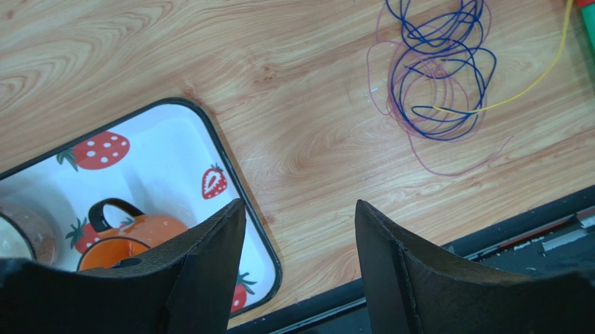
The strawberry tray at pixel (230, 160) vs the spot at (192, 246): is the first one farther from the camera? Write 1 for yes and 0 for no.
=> 1
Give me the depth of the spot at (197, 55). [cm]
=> approx. 34.0 centimeters
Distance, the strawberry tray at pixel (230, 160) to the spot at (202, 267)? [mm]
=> approx. 281 millimeters
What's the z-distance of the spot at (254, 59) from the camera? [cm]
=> approx. 34.2 centimeters
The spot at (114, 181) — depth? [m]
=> approx. 0.353 meters
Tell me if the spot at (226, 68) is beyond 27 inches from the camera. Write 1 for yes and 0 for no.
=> 0
